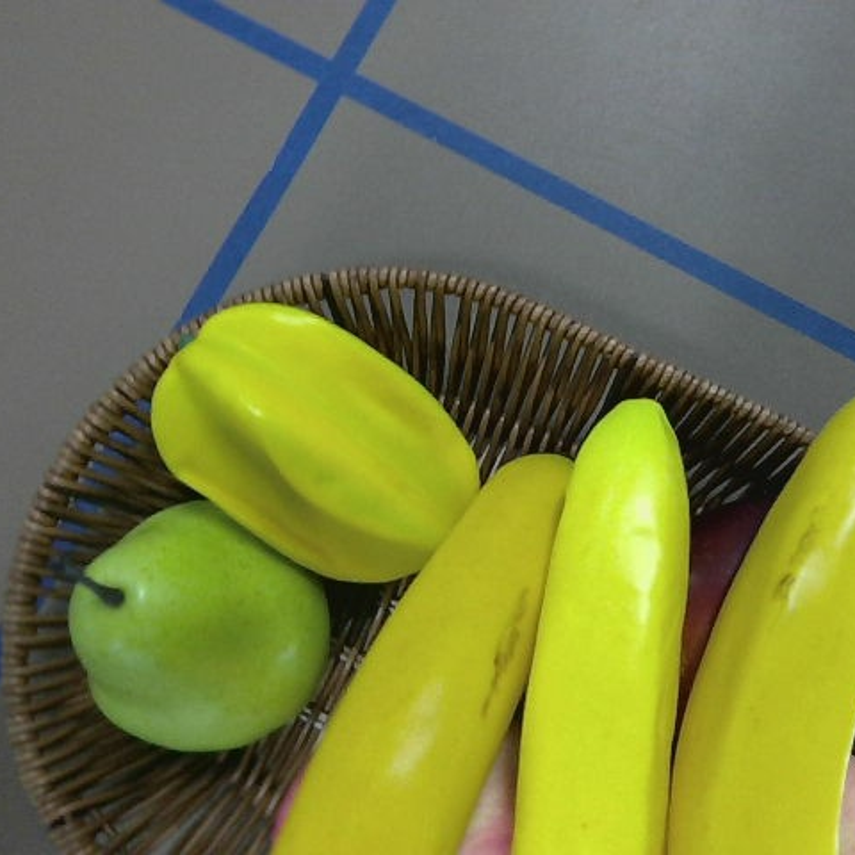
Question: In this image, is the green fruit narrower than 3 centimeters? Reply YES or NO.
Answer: NO.

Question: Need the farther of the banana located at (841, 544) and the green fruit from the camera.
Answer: green fruit

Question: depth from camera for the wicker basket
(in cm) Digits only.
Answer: 28.2

